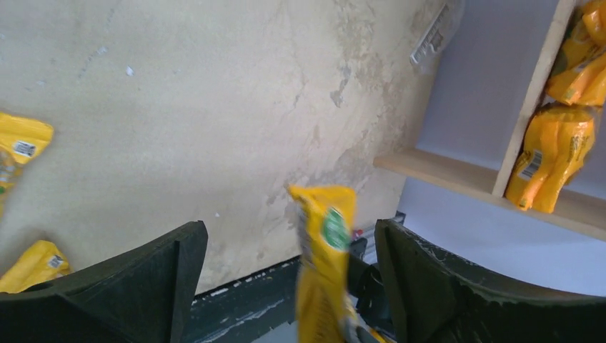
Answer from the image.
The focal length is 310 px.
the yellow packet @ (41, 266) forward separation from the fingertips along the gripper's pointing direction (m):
0.012
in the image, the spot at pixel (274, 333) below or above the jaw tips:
below
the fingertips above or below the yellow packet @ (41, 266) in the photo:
above
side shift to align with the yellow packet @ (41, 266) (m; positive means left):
0.174
